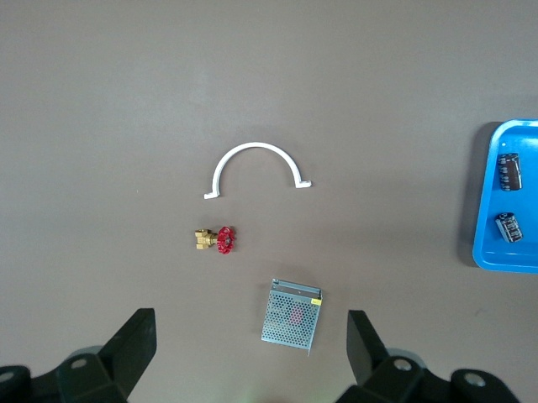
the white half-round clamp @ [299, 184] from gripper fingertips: 43.8 centimetres
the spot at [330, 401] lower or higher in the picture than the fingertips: lower
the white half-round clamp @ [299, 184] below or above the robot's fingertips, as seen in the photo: above
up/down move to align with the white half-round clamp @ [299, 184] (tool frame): up: 6.2 centimetres
